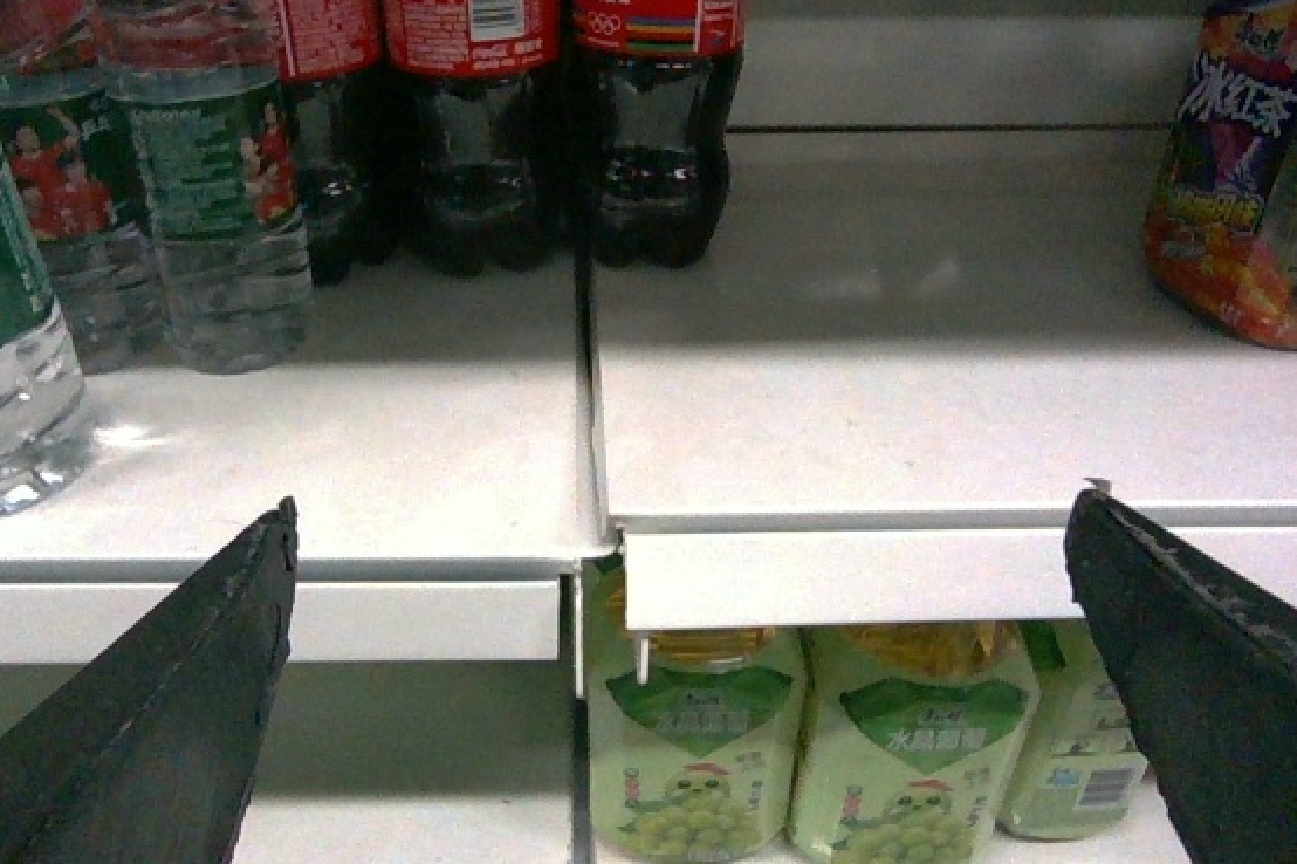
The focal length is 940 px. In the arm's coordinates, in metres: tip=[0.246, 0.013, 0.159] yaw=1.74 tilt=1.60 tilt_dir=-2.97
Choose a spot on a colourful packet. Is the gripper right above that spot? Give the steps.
Colourful packet: pixel (1246, 162)
Going straight down, the gripper lands: below the image
Offset right in the image ≈ 0.248 m
Offset up in the image ≈ 0.281 m
Image right, in the arm's axes = (cos(yaw), sin(yaw)) = (cos(1.74), sin(1.74)) = (-0.168, 0.986)
Image up, in the arm's axes = (-sin(yaw), cos(yaw)) = (-0.986, -0.168)
Move = offset right × image right + offset up × image up = 0.248 × (-0.168, 0.986) + 0.281 × (-0.986, -0.168) = (-0.319, 0.197) m
New position = tip + move = (0.246, 0.013) + (-0.319, 0.197) = (-0.073, 0.210) m
Length of the move = √((-0.319)² + 0.197²) = 0.375 m
Lined up (within 0.02 m)? 0.375 ≥ 0.02, so no
